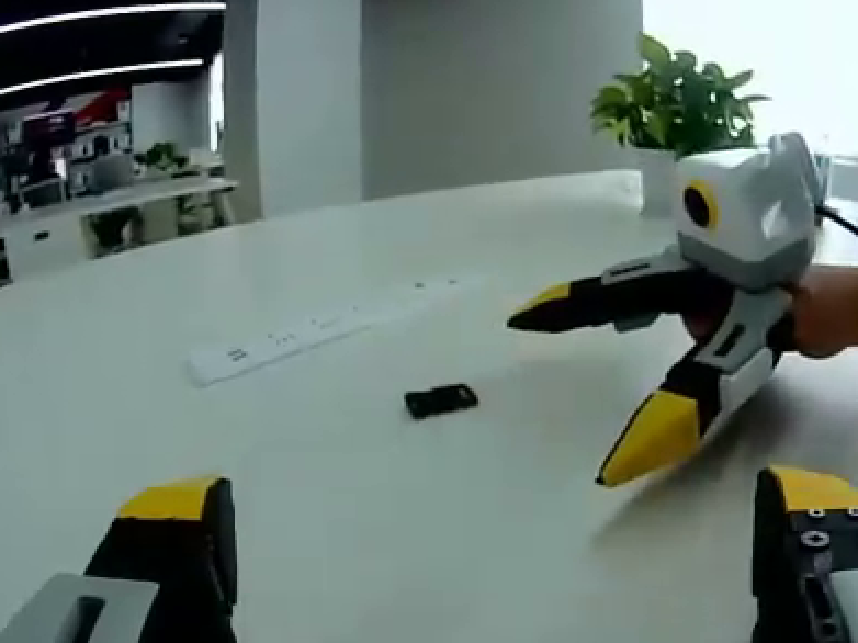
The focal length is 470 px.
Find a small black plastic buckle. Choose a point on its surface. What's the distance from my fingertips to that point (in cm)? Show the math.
Where the fingertips would meet: at (474, 444), depth ≈ 12.4 cm
Small black plastic buckle: at (442, 402), depth ≈ 26.3 cm
Forward = object depth - fingertip depth = 26.3 - 12.4 = 13.9 cm
Right of the fingertips ≈ -2.2 cm
Down from the fingertips ≈ 3.0 cm
Distance = √(forward² + right² + down²) = √(13.9² + (-2.2)² + 3.0²) = 14.4 cm
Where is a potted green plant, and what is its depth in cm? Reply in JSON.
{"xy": [674, 99], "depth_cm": 82.9}
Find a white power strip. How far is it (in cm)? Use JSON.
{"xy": [299, 336], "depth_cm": 35.4}
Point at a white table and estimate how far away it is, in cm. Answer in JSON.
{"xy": [420, 593], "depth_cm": 14.1}
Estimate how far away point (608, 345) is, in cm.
33.7
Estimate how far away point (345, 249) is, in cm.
61.6
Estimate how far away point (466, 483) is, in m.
0.20
